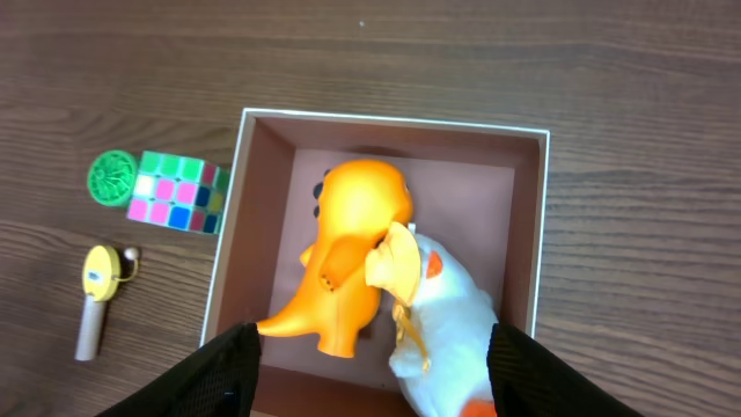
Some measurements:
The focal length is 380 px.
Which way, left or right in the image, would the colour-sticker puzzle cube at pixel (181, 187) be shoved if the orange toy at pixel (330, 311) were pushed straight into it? left
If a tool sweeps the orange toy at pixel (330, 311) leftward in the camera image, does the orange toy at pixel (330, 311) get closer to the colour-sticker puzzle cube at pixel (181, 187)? yes
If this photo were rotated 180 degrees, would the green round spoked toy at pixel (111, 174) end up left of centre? no
